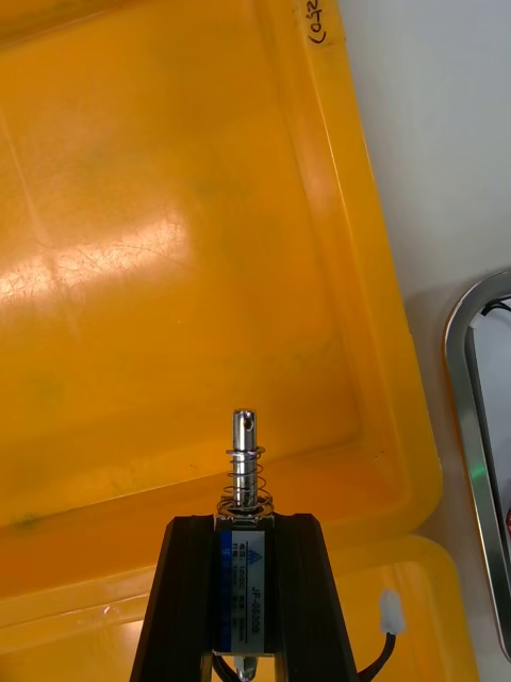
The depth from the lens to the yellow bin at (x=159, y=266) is 24.2 cm.
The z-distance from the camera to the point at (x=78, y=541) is 24.1 cm.
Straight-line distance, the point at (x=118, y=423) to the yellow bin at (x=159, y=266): 10.1 cm.
